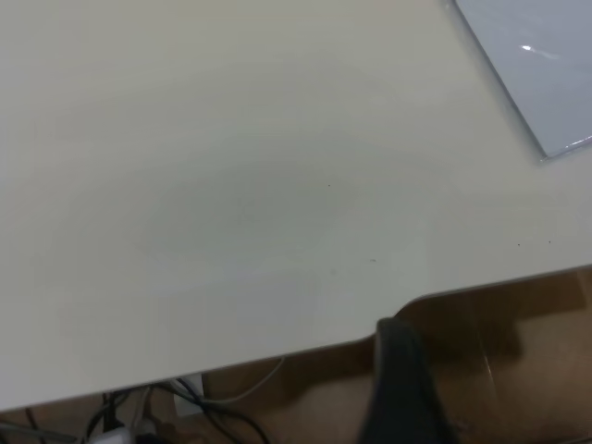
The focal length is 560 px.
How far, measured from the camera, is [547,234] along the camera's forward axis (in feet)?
1.551

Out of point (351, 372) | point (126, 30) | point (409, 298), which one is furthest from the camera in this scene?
point (351, 372)

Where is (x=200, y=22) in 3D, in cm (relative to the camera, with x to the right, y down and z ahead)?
(-9.5, -19.3, 53.4)

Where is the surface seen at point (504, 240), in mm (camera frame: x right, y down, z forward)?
(167, 10, 470)

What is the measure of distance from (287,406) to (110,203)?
0.880m

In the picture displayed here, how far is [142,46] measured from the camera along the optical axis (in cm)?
52.5

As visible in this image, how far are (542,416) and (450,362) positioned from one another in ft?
0.720

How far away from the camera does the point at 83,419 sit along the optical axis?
1261 mm

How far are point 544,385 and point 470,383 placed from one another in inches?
6.29

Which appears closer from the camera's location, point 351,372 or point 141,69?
point 141,69

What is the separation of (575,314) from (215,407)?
83.2 cm

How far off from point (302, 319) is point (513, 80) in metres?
0.290

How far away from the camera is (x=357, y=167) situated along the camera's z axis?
1.608 ft

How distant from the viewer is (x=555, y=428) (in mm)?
1221

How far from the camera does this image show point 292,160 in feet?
1.615

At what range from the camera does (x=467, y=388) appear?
1.247m

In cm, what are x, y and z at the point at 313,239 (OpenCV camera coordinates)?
(0.9, 0.9, 47.0)

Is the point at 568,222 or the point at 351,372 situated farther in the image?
the point at 351,372

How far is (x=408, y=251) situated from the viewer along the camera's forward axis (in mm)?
466

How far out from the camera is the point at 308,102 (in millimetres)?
510

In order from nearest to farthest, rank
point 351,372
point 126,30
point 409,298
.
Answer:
point 409,298
point 126,30
point 351,372

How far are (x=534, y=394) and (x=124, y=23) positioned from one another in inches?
44.12
